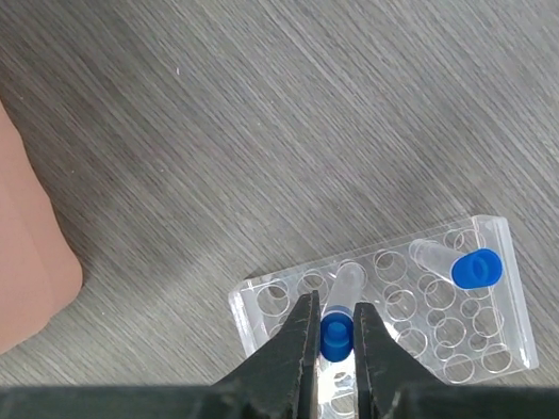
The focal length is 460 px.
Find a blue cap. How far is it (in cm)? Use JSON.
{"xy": [475, 269], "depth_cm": 15.8}
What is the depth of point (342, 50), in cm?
23.1
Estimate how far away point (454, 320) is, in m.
0.242
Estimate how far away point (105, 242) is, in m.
0.238
